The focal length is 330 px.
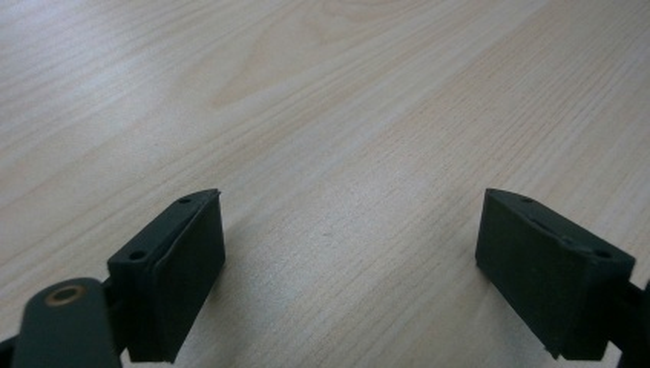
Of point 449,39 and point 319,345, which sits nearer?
point 319,345

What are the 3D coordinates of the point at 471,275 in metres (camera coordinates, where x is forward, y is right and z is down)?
(0.109, 0.049, 0.030)

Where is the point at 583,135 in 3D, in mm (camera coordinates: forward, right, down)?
(138, 109, -20)

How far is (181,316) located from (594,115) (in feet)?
0.576

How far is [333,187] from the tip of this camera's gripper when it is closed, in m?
0.014

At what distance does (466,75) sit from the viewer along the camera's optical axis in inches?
6.06

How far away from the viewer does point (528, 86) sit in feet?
0.496

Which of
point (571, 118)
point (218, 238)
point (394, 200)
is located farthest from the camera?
point (571, 118)

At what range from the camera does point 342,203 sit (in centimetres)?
12.0

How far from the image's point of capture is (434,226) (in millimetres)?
117

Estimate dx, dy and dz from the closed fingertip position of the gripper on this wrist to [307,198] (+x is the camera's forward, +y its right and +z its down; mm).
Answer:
(8, -17, -1)

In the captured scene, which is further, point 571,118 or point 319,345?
point 571,118

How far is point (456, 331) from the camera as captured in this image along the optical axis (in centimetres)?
10.1

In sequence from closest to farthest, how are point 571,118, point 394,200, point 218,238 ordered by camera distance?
point 218,238 → point 394,200 → point 571,118

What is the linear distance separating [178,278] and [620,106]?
18.8 cm

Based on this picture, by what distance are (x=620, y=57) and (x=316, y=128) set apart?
0.509 feet

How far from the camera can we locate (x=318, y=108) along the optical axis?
141 millimetres

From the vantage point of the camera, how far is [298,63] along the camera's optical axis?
0.154 m

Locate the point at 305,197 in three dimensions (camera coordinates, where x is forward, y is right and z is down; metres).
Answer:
(0.121, -0.006, 0.005)

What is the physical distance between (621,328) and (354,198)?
0.254ft

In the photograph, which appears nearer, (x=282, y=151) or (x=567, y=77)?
(x=282, y=151)

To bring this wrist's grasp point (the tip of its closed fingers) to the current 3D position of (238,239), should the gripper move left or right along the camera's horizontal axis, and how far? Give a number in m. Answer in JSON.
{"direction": "left", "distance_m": 0.039}

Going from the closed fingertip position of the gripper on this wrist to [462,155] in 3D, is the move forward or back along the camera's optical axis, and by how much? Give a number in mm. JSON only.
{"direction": "forward", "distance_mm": 20}

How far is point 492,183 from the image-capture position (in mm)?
127

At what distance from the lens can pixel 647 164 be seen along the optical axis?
0.430 feet

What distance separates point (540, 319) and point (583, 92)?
0.418 feet

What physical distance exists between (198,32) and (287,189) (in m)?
0.098
